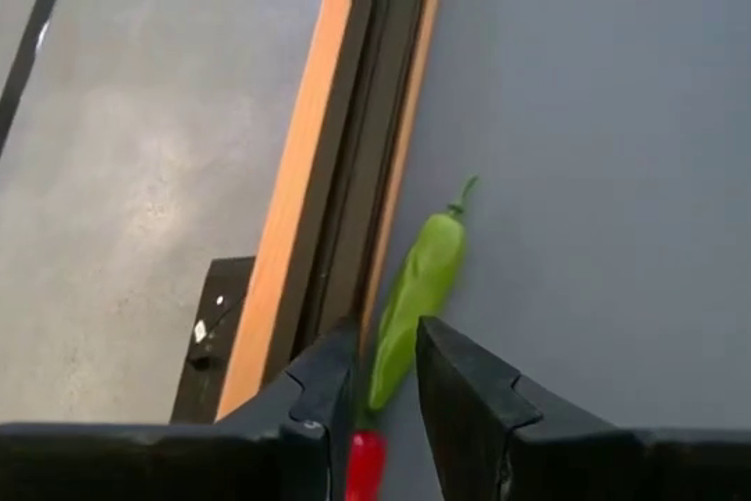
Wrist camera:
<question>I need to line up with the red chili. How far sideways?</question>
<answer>5mm left.</answer>
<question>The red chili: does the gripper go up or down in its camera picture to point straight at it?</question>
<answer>The gripper should go down.</answer>
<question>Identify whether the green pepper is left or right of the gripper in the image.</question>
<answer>I'm going with right.</answer>
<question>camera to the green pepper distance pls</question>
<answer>Roughly 121mm.</answer>
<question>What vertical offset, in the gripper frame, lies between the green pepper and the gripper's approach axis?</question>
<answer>Moving 11mm up aligns it.</answer>
